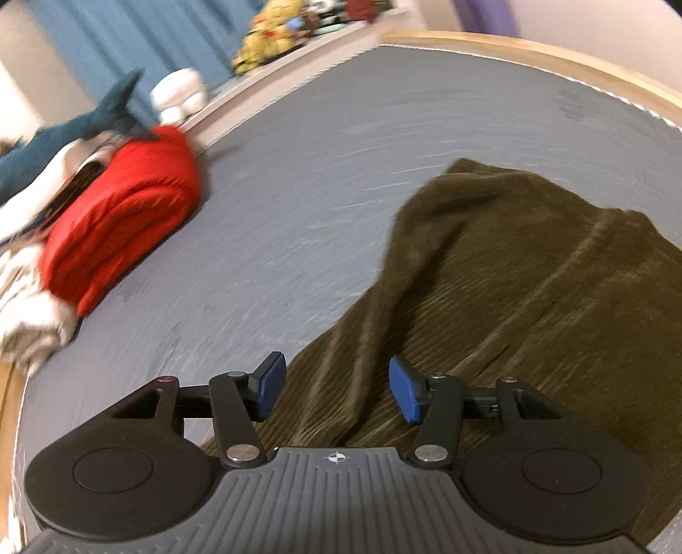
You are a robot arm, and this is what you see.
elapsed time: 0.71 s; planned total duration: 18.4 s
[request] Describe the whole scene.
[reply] A black gripper with blue-tipped fingers is held over a bed with a grey cover, where a dark brown cloth lies spread out and rumpled. Folded fabrics, including a bright red one, are piled on the left with a teal plush on top. Along the far edge there are a blue curtain and several soft toys, including a yellow one.
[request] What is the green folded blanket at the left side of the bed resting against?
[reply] That folded blanket is red, not green.
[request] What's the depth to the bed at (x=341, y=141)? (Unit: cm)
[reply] 63cm.
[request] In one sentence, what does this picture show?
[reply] A two-fingered gripper is positioned above a rumpled brown cloth on a grey-covered bed, with folded fabrics and plush toys around the edges.
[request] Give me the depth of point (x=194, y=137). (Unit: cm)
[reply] 112cm.
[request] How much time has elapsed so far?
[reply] The elapsed time is 0.71 s.
